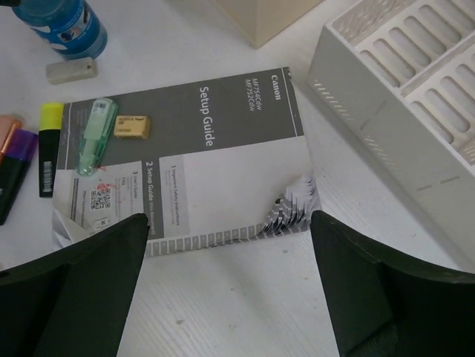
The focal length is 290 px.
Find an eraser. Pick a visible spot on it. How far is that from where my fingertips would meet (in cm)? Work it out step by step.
Where the fingertips would meet: at (228, 218), depth: about 14.9 cm
Eraser: at (83, 68), depth: about 33.5 cm
Forward = object depth - fingertip depth = 33.5 - 14.9 = 18.6 cm
Right of the fingertips: about -17.4 cm
Down from the fingertips: about -14.8 cm
Distance = sqrt(forward^2 + right^2 + down^2) = sqrt(18.6^2 + (-17.4)^2 + (-14.8)^2) = 29.5 cm
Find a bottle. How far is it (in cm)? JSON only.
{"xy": [67, 24], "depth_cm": 29.7}
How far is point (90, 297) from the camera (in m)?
0.092
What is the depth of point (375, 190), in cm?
30.0
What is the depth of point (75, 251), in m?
0.094
